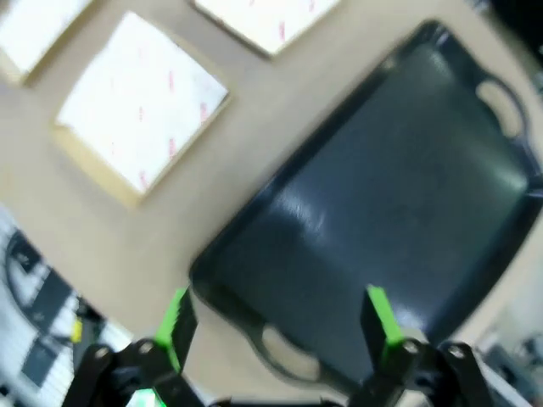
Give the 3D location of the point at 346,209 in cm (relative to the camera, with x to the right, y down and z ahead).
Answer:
(7.2, -0.2, 29.1)

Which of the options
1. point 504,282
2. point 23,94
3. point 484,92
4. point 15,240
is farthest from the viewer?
point 15,240

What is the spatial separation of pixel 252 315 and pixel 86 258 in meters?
0.185

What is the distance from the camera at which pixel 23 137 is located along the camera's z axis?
0.257 m

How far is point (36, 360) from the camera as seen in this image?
43.5cm

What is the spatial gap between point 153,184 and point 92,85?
12.7cm

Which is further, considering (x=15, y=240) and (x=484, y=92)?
(x=15, y=240)

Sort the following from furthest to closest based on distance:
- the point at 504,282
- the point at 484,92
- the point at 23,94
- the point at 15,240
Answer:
the point at 15,240, the point at 504,282, the point at 484,92, the point at 23,94

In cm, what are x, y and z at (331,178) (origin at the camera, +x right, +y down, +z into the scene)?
(5.6, -3.1, 28.6)

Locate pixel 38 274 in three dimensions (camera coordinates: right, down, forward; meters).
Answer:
(-0.404, 0.108, 0.414)

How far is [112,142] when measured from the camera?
270mm

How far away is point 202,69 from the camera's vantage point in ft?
0.880

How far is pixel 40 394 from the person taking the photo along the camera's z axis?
450mm

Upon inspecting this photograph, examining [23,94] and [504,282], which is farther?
[504,282]

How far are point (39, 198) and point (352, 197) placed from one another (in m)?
0.333

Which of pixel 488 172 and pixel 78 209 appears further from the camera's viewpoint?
pixel 488 172

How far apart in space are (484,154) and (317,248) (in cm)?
23.3

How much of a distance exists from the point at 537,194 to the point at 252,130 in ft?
1.258

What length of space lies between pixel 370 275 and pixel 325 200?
94 mm

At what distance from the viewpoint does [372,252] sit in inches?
11.82

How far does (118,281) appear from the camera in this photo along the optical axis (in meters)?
0.289

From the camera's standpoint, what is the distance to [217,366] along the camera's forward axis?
12.28 inches

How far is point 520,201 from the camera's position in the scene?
1.034ft
